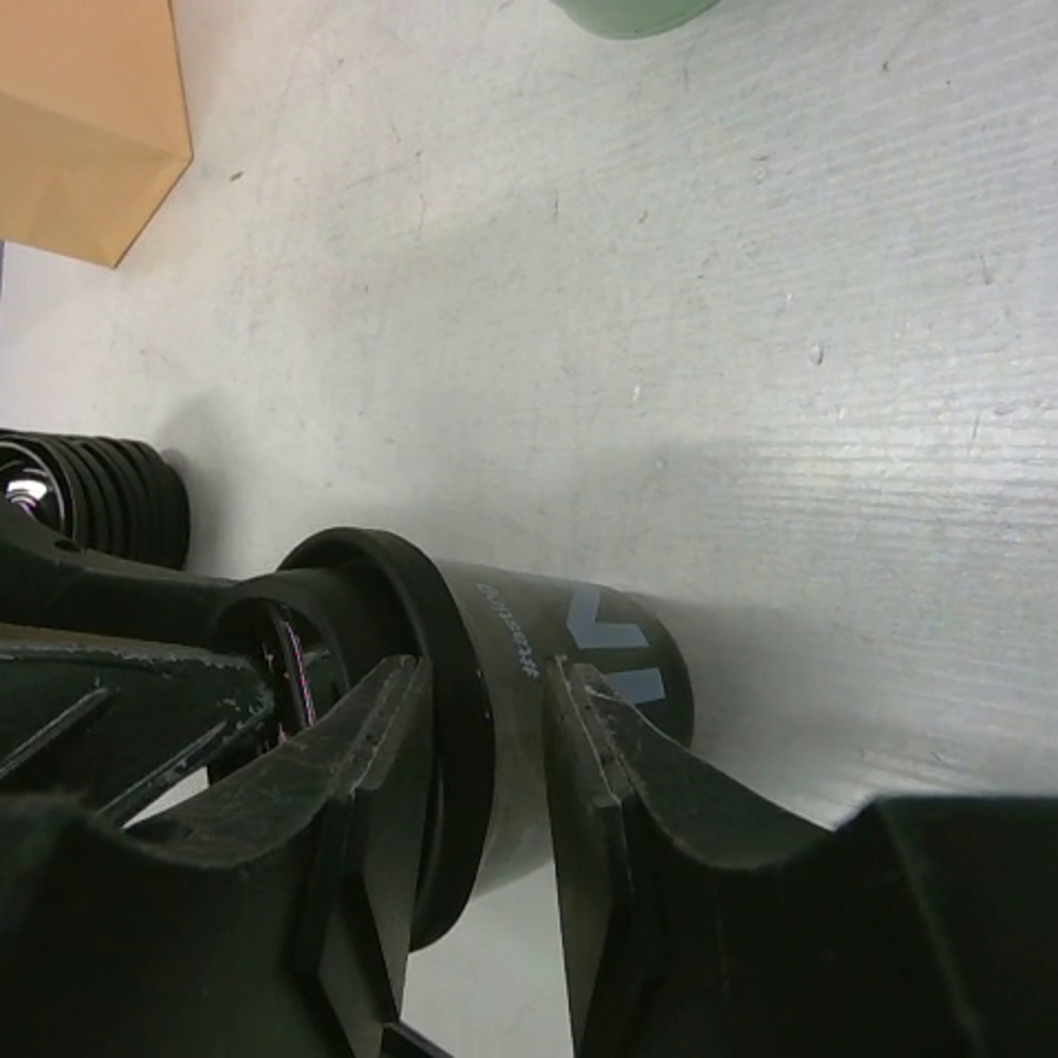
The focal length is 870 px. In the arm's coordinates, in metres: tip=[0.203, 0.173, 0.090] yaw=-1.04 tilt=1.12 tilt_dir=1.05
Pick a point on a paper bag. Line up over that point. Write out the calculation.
Paper bag: at (12, 120)
Where the gripper would land: (752, 609)
Error right in the picture ≈ -0.353 m
Error up in the picture ≈ 0.225 m
Picture right, in the arm's axes = (cos(yaw), sin(yaw)) = (cos(-1.04), sin(-1.04)) = (0.506, -0.862)
Picture up, in the arm's axes = (-sin(yaw), cos(yaw)) = (0.862, 0.506)
Move = error right × picture right + error up × picture up = -0.353 × (0.506, -0.862) + 0.225 × (0.862, 0.506) = (0.015, 0.418) m
New position = tip + move = (0.203, 0.173) + (0.015, 0.418) = (0.218, 0.591) m
Length of the move = √(0.015² + 0.418²) = 0.418 m
Lined up before the move (within 0.02 m)? 0.418 ≥ 0.02, so no
